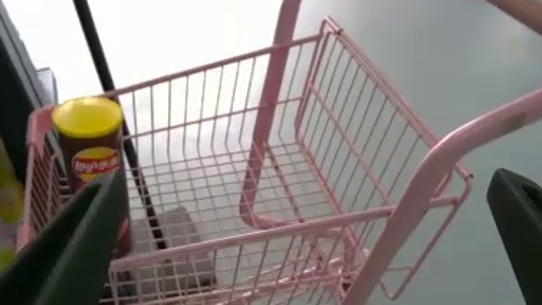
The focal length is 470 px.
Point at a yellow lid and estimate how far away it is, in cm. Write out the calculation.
Location: (86, 115)
Endpoints: (52, 117), (122, 117)
Apparent size = 122 - 52 = 70 px
True size ≈ 7.0 cm
Depth = focal length × true size / apparent size = 470 × 7.0 / 70 = 47.0 cm
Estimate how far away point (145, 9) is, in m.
2.537
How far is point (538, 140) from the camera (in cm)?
181.7
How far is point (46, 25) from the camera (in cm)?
230.0
